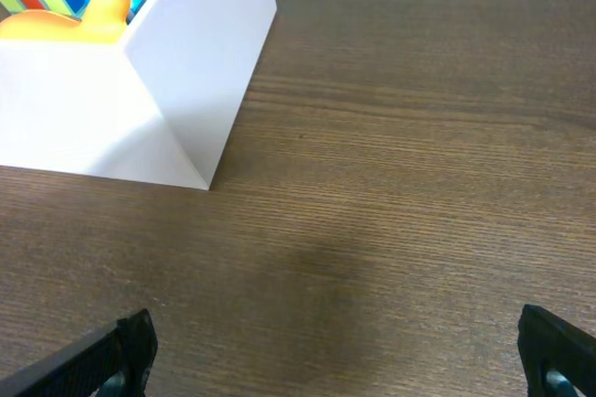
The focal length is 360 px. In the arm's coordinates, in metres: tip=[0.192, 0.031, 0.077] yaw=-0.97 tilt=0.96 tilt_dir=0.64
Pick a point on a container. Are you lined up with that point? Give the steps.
Container: at (87, 110)
Going straight down, the gripper lands at: (337, 364)
Offset right in the picture ≈ -0.120 m
Offset up in the picture ≈ 0.105 m
Picture right, in the arm's axes = (cos(yaw), sin(yaw)) = (cos(-0.97), sin(-0.97)) = (0.565, -0.825)
Picture up, in the arm's axes = (-sin(yaw), cos(yaw)) = (0.825, 0.565)
Move = offset right × picture right + offset up × picture up = -0.120 × (0.565, -0.825) + 0.105 × (0.825, 0.565) = (0.019, 0.158) m
New position = tip + move = (0.192, 0.031) + (0.019, 0.158) = (0.211, 0.189) m
Distance to move = √(0.019² + 0.158²) = 0.159 m
Lined up (within 0.02 m)? 0.159 ≥ 0.02, so no
